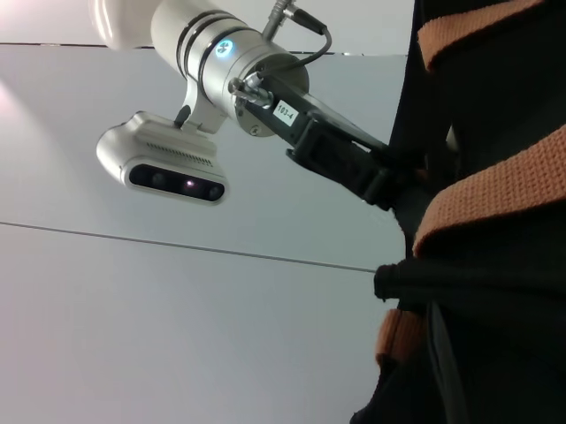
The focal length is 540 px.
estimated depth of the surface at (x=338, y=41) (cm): 84
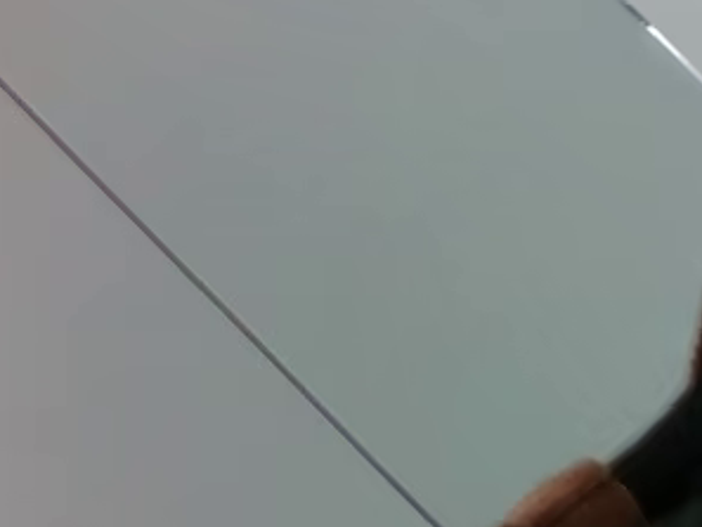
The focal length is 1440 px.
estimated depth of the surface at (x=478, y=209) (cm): 75
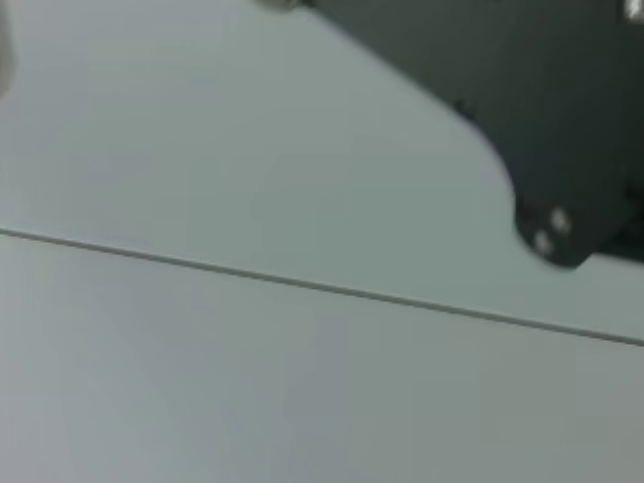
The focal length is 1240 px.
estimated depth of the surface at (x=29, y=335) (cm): 67
